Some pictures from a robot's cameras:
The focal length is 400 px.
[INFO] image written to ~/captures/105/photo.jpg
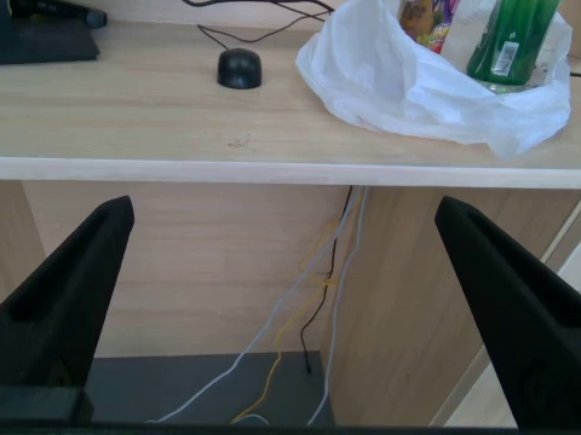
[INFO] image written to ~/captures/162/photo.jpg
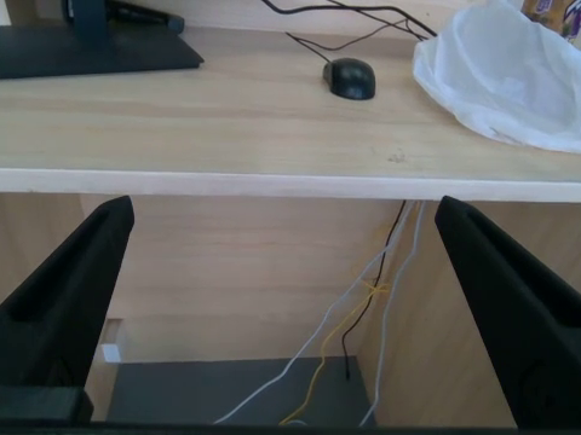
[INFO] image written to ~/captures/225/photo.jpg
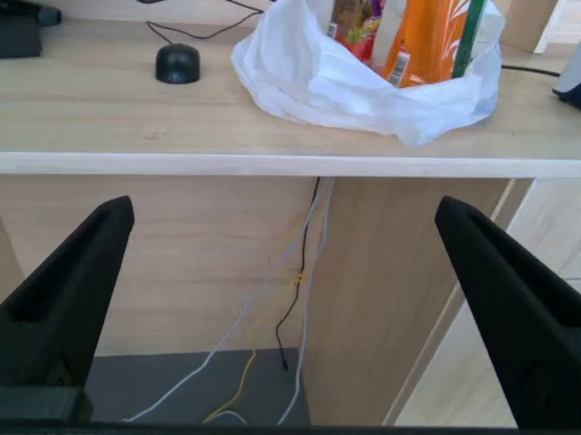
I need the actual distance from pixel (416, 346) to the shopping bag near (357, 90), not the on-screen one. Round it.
Roughly 40 centimetres in a straight line.
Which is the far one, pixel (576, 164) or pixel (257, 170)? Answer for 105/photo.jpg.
Pixel (576, 164) is more distant.
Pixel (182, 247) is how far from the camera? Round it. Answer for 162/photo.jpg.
Looks like 90 centimetres.
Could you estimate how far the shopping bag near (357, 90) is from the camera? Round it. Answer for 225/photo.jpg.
Its depth is about 30 centimetres.
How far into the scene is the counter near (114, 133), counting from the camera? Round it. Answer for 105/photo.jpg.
Somewhere near 32 centimetres.
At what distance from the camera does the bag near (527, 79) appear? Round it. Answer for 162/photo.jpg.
It's roughly 36 centimetres from the lens.
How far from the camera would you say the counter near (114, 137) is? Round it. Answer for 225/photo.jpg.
It's about 32 centimetres away.
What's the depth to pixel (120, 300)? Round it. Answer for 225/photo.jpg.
It's about 104 centimetres away.
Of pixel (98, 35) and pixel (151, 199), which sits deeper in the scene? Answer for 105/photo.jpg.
Looks like pixel (151, 199).
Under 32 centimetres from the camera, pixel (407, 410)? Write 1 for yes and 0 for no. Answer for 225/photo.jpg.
0
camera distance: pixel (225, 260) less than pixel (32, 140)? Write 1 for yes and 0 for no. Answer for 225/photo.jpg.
0
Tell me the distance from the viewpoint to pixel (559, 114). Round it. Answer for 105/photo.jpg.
Roughly 32 centimetres from the viewpoint.
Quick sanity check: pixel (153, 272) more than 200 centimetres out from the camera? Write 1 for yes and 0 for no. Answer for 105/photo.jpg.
0
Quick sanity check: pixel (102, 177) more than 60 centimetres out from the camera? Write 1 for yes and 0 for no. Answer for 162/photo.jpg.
0
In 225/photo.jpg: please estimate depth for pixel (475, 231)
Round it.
That's 12 centimetres.
